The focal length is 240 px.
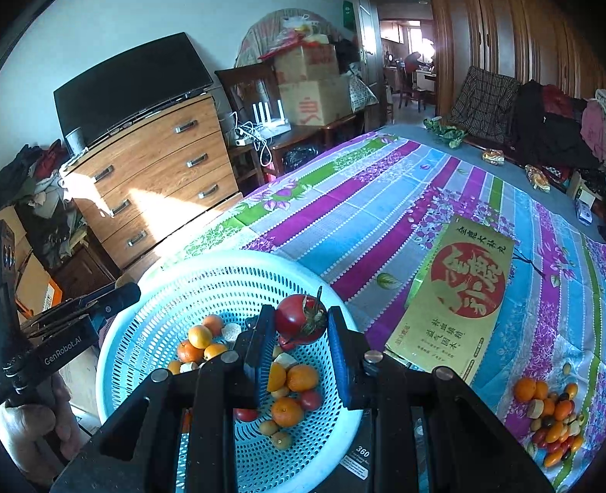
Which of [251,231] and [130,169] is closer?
[251,231]

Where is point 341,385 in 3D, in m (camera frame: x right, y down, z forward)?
(0.013, 0.048, 0.071)

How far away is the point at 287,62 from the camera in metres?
1.217

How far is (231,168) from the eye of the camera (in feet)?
3.797

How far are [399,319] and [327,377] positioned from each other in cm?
16.0

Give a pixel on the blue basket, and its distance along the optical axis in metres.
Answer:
(121, 343), 0.246 metres

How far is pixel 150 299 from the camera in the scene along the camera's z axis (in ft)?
0.988

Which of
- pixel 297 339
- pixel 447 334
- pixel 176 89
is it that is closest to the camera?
pixel 297 339

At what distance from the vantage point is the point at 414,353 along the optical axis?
225 millimetres

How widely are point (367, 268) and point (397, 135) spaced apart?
78.9 cm

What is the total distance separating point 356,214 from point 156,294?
1.483 ft

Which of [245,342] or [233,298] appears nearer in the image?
[245,342]

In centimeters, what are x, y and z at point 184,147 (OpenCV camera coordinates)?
(-54.1, -45.6, 92.0)

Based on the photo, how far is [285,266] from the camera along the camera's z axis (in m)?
0.312

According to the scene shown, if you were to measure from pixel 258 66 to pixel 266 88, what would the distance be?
0.179m

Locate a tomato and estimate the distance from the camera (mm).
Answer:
[298,319], 111 mm

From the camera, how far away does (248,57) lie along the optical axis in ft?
3.957

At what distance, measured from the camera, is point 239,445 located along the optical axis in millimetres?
222

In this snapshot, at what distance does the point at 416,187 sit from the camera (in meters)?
0.614
